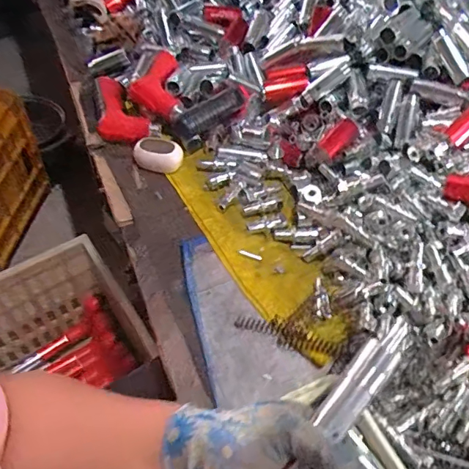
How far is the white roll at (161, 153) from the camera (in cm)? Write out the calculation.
Opposite edges: (133, 155), (183, 155)
Physical size ≈ 6.7 cm
Size in pixels = 183 − 133 = 50 px
Focal length ≈ 460 px
Distance = focal length × physical size / size in pixels = 460 × 6.7 / 50 = 61.6 cm
